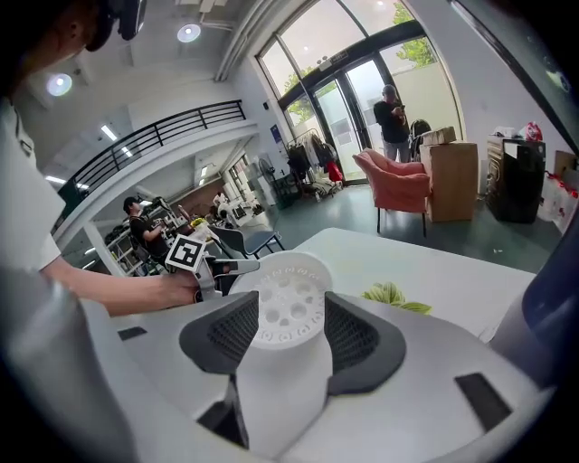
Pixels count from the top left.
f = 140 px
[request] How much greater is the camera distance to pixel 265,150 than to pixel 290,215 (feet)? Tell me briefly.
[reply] The depth of pixel 265,150 exceeds that of pixel 290,215 by 3.0 feet.
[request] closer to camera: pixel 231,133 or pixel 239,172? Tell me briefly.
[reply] Between pixel 239,172 and pixel 231,133, the nearer to the camera turns out to be pixel 231,133.
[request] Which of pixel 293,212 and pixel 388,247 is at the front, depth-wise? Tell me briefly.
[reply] Between pixel 388,247 and pixel 293,212, the nearer to the camera turns out to be pixel 388,247.
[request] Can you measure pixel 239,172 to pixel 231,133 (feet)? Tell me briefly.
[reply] The actual distance between pixel 239,172 and pixel 231,133 is close to 6.5 feet.
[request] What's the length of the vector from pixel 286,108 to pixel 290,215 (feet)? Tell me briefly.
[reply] A straight line from pixel 286,108 to pixel 290,215 would be 8.9 feet long.
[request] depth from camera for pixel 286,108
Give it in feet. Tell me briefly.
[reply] From the viewpoint of this photo, pixel 286,108 is 9.2 feet away.
